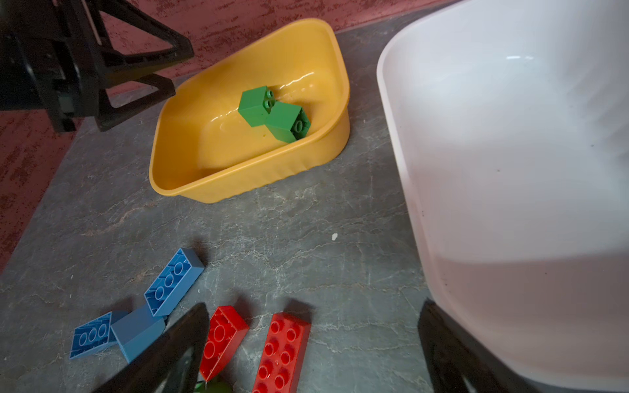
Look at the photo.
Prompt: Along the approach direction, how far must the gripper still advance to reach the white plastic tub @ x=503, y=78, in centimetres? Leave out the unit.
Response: 17.0

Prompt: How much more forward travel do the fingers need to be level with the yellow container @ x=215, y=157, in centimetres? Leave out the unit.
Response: 24.6

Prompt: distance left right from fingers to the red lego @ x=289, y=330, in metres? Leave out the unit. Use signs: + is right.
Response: -0.017

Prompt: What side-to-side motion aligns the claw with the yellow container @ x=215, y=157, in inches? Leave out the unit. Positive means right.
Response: -5.3

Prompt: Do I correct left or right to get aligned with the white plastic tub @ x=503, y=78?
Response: right

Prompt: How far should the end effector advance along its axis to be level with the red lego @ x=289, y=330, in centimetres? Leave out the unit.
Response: 5.8

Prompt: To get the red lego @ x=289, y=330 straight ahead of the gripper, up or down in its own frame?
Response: down

